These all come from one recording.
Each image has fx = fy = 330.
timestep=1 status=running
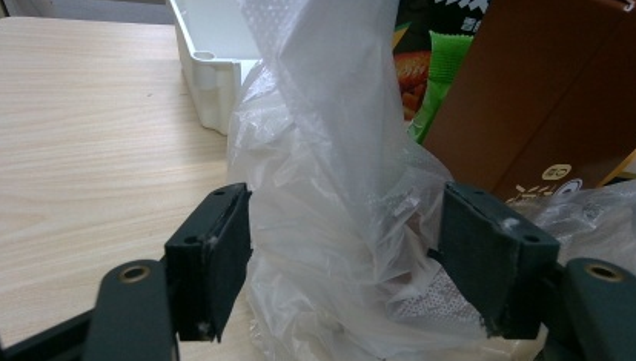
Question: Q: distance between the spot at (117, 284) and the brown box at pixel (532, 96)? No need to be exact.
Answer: That's roughly 13 cm.

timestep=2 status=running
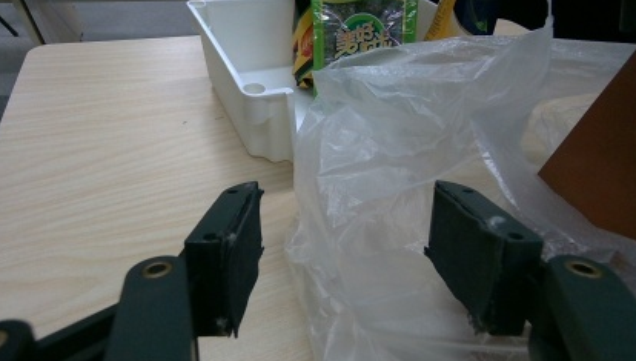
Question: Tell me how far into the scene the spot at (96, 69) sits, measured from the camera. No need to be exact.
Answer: Around 38 cm.

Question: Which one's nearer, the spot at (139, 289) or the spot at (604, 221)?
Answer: The spot at (139, 289) is the nearer one.

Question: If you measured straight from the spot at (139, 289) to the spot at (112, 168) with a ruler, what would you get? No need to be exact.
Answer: The distance is about 25 cm.

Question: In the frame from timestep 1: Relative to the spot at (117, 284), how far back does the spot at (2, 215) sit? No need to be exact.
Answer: That's about 15 cm.

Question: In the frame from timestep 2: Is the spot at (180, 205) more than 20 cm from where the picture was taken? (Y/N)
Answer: Y

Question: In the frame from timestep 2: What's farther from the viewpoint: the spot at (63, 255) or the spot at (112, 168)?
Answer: The spot at (112, 168).

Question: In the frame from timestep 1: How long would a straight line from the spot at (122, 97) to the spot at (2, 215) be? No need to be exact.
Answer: It's about 16 cm.

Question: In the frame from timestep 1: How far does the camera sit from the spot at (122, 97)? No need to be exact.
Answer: The camera is 33 cm from the spot at (122, 97).

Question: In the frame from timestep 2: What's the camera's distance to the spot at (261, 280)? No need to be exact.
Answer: About 22 cm.

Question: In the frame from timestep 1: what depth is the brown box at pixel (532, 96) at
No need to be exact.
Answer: Its depth is about 11 cm.

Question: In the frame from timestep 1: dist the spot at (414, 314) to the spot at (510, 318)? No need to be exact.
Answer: 8 cm

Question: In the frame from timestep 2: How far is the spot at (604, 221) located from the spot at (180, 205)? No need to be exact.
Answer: About 25 cm.

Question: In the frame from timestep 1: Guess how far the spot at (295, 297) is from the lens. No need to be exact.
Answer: About 18 cm from the camera.

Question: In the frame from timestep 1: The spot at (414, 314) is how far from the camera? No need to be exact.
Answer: Roughly 14 cm.

